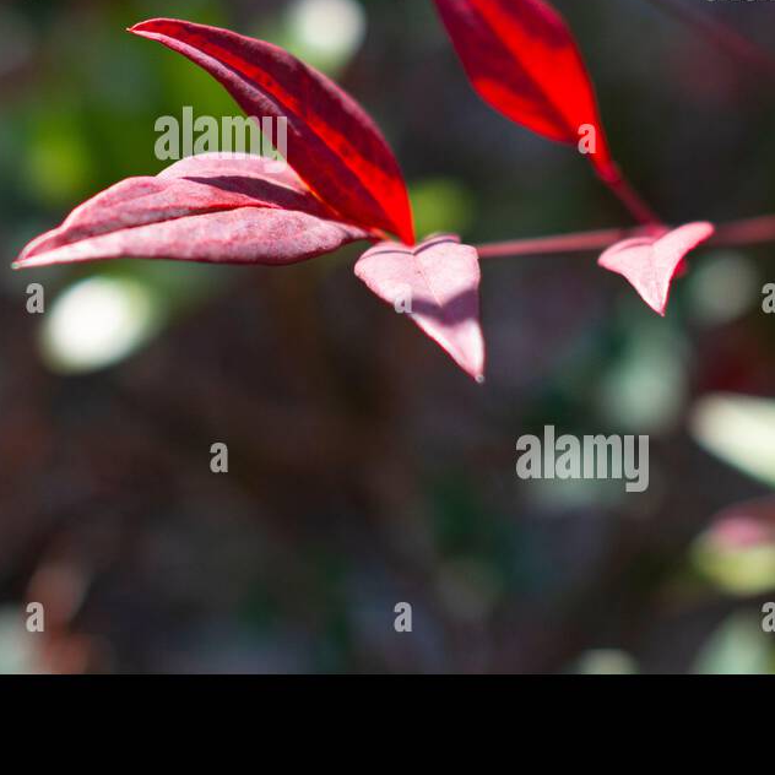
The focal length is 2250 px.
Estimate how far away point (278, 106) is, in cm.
27.3
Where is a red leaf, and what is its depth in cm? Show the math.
Position in the image: (198, 217)
Opposite edges: (22, 249), (363, 231)
Apparent span = √((363 − 22)² + (249 − 231)²) = 341 px
Actual span ≈ 4.0 cm
Depth = focal length × actual span / apparent span = 2250 × 4.0 / 341 = 26.4 cm
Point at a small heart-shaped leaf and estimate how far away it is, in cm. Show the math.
Position in the image: (433, 293)
Opposite edges: (385, 243), (486, 377)
Apparent span = √((486 − 385)² + (377 − 243)²) = 168 px
Actual span ≈ 1.9 cm
Depth = focal length × actual span / apparent span = 2250 × 1.9 / 168 = 25.4 cm
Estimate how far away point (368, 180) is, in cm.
27.5
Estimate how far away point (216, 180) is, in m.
0.268
